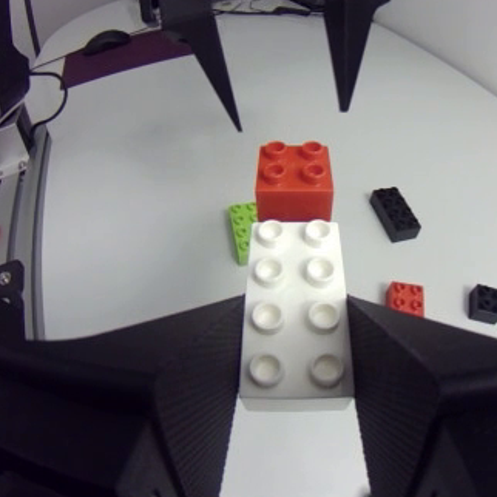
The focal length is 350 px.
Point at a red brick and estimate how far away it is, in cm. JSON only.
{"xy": [295, 182], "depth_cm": 15.1}
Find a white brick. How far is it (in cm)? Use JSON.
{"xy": [304, 315], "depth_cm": 10.6}
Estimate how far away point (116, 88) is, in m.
0.56
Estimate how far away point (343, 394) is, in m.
0.09
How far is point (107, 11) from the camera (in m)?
0.99
